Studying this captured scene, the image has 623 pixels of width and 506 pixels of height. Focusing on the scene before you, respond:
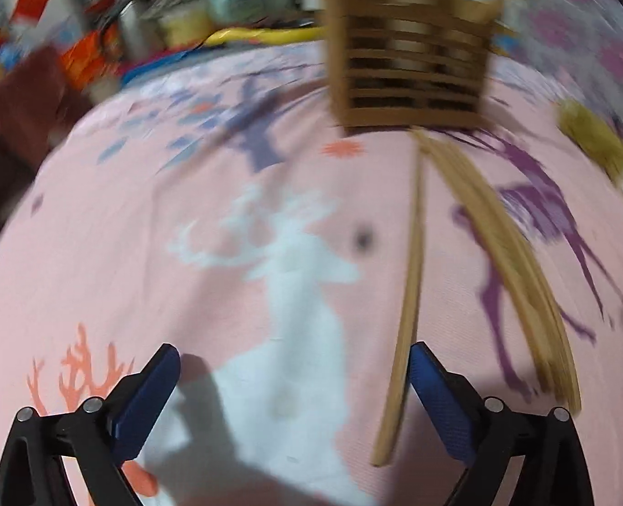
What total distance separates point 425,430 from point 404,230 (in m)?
0.10

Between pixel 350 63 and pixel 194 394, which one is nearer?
pixel 194 394

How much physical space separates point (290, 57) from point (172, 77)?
18.9cm

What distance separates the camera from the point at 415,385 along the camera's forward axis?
9.9 centimetres

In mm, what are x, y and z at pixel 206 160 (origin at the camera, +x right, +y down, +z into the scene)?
(-80, -72, 198)

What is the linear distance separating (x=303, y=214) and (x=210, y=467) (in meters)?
0.14

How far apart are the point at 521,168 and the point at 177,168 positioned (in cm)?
29.2

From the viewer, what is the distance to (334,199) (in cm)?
16.7

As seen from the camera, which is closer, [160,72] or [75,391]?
[75,391]

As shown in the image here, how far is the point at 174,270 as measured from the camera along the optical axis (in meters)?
0.14

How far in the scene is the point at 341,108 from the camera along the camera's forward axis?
0.650ft

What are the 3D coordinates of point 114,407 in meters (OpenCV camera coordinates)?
(-0.059, 0.046, 0.059)

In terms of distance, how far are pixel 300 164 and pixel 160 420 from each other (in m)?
0.17

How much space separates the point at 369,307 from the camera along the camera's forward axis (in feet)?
0.41

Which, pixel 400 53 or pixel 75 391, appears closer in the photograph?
pixel 75 391

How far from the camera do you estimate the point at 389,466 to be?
0.08m

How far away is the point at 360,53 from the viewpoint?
16.2 centimetres

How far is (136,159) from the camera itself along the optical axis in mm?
213

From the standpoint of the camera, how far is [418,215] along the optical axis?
15.9 centimetres

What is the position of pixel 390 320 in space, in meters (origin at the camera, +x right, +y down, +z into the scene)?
(0.036, 0.030, 0.122)

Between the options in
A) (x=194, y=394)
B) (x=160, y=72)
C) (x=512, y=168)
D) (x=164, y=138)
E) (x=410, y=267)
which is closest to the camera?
(x=194, y=394)

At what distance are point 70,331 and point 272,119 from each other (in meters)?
0.23

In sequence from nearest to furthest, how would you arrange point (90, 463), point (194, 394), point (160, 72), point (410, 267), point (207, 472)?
point (90, 463), point (207, 472), point (194, 394), point (410, 267), point (160, 72)
